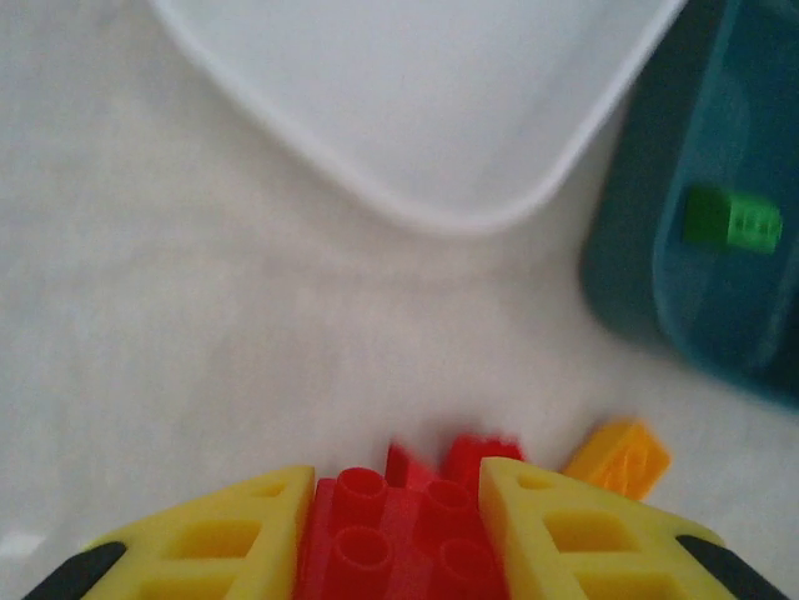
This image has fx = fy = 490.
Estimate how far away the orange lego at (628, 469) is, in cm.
23.3
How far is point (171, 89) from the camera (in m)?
0.204
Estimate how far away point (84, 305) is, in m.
0.198
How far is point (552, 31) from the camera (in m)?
0.244
